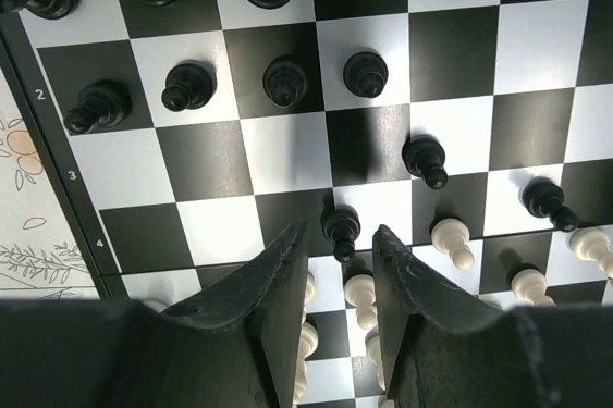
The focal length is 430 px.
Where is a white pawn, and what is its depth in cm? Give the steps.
Position in the image: (450, 233)
Opposite edges: (437, 224), (474, 260)
Size in pixels = sqrt((474 - 437)^2 + (260 - 224)^2) = 52 px
True size: about 2.2 cm
Depth = focal length * true size / size in pixels = 430 * 2.2 / 52 = 18.2 cm
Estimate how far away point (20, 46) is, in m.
0.142
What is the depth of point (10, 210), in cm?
18.5
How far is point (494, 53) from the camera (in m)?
0.151
